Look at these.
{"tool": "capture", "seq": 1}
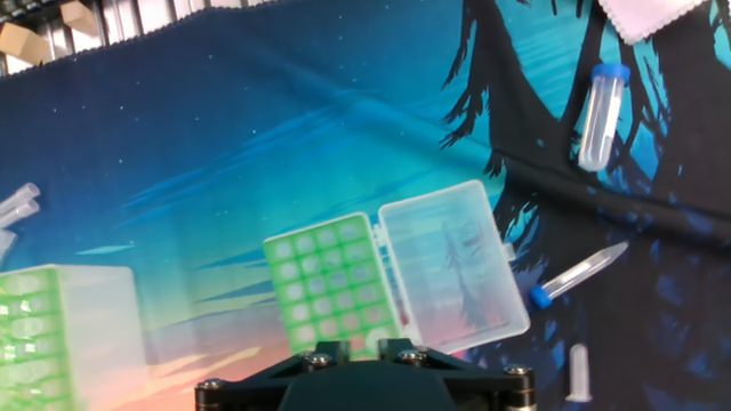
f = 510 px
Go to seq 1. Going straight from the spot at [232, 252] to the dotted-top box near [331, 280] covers 7 inches.
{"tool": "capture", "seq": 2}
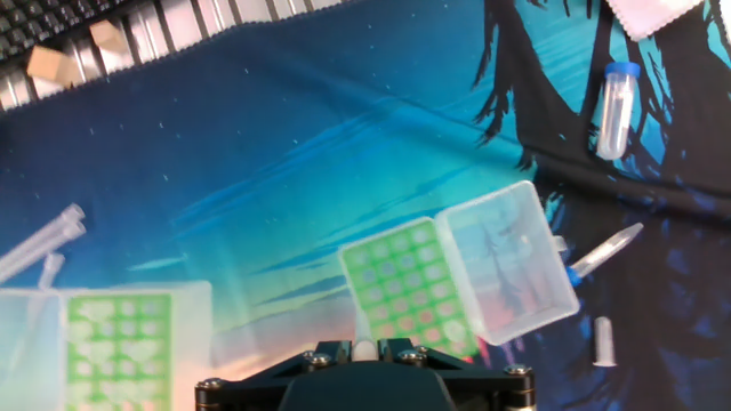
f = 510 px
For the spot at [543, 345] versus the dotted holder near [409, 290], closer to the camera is the dotted holder near [409, 290].
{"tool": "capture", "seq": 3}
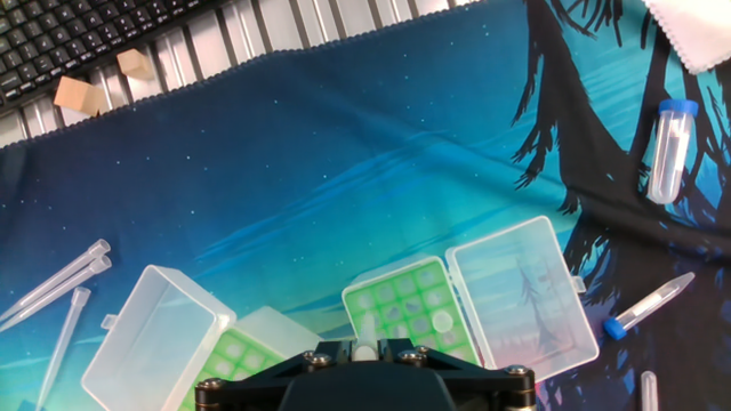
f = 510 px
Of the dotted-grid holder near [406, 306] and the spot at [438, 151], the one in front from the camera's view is the dotted-grid holder near [406, 306].
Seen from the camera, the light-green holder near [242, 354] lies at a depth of 17 inches.
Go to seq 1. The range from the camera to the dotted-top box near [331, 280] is 16 inches.
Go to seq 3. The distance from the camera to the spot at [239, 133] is 22 inches.
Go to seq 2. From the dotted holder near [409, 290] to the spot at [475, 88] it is 10 inches.
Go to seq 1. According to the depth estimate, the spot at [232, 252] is 21 inches from the camera.
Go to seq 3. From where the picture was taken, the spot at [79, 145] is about 22 inches away.
